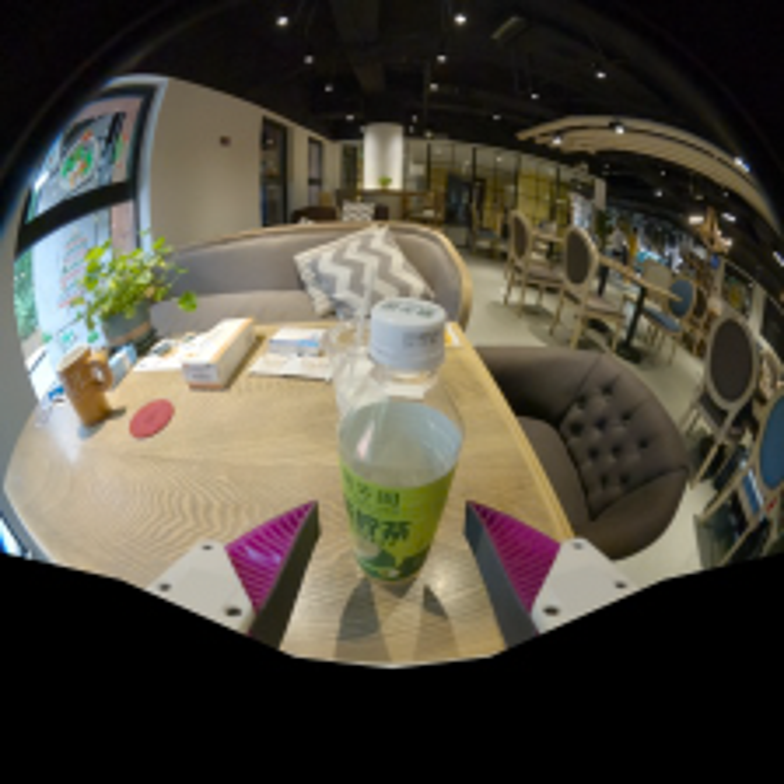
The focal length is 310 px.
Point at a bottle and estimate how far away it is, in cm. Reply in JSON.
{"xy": [400, 432], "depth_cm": 13.0}
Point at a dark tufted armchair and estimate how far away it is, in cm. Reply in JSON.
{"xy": [617, 460], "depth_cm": 53.2}
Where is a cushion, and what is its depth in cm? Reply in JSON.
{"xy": [351, 211], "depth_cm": 336.4}
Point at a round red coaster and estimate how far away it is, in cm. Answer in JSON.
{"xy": [155, 414], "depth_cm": 36.6}
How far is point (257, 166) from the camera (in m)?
2.480
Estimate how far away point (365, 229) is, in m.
1.335
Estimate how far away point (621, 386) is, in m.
0.585
